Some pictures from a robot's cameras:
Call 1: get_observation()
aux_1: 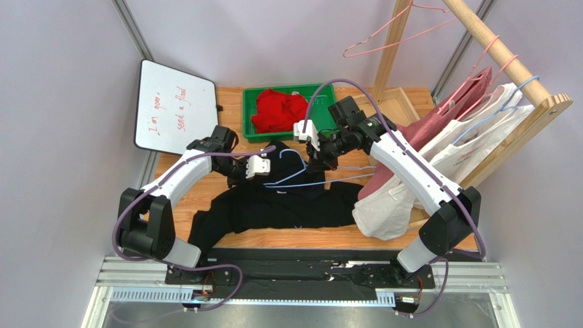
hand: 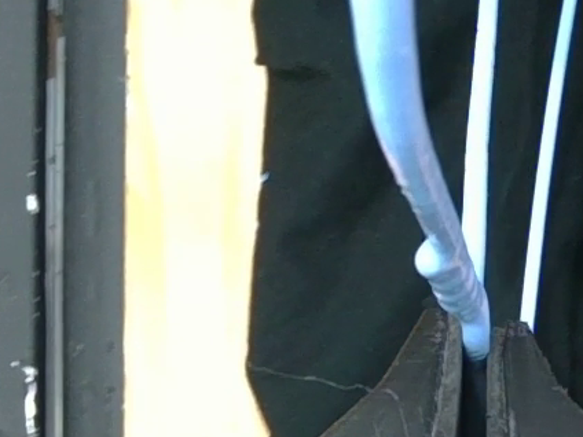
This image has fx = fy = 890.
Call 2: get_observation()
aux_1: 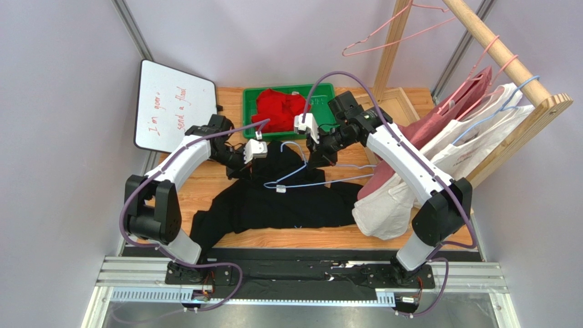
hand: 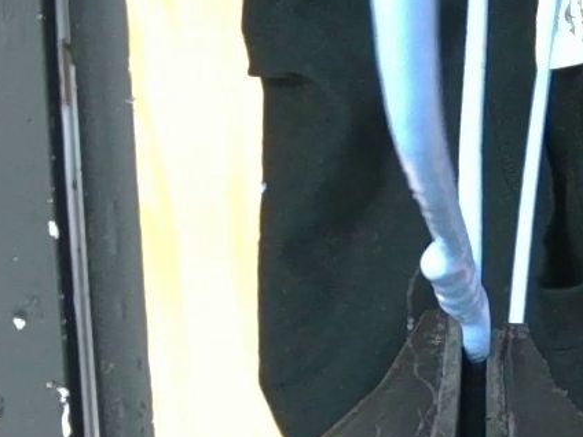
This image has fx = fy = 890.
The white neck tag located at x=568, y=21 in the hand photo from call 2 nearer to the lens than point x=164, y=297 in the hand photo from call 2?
yes
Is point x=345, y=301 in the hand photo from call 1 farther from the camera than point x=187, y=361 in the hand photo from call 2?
no
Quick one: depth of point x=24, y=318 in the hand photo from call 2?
0.421 m
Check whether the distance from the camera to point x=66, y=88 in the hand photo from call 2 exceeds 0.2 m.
yes
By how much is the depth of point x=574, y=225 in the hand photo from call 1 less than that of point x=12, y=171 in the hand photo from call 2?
0.121 m
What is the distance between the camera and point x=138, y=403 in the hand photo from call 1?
0.392 m
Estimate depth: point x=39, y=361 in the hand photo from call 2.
0.419 m
